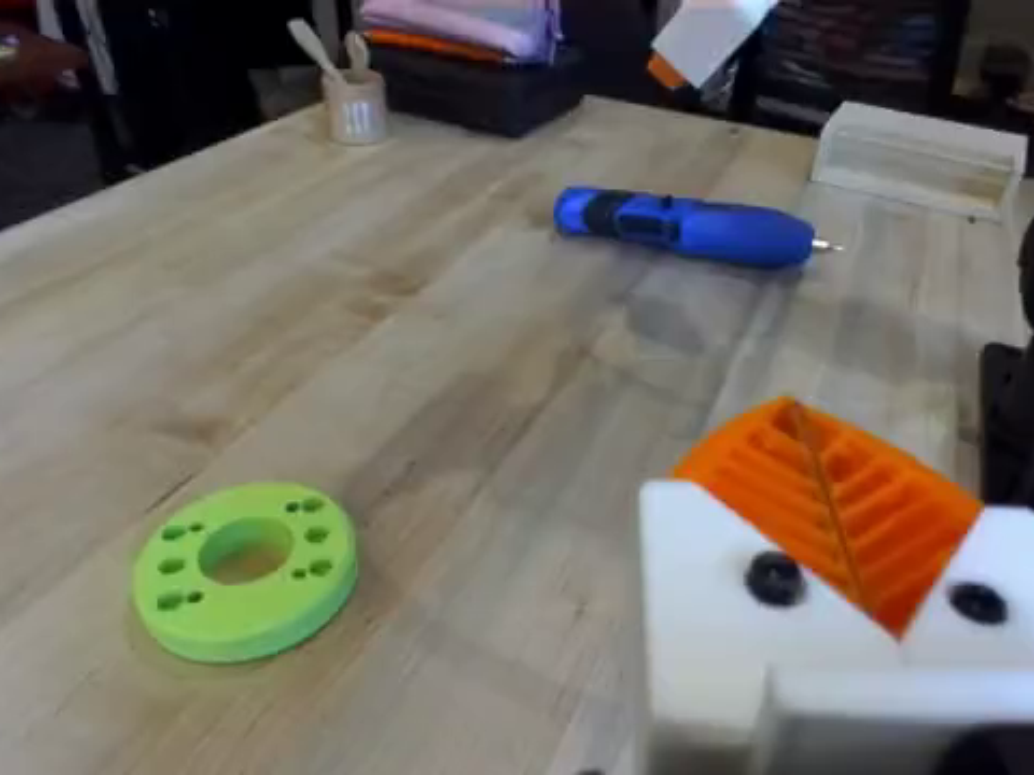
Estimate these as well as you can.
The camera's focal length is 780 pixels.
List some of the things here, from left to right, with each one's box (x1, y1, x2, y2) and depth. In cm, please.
- green plastic disc: [134, 482, 358, 663]; 34.4 cm
- wooden spoon: [289, 19, 345, 82]; 73.1 cm
- wooden cup: [323, 71, 388, 144]; 74.9 cm
- wooden spoon: [345, 30, 371, 82]; 75.8 cm
- black storage box: [371, 45, 582, 138]; 78.4 cm
- blue electric screwdriver: [554, 187, 832, 269]; 59.7 cm
- white wooden box: [812, 101, 1028, 222]; 74.3 cm

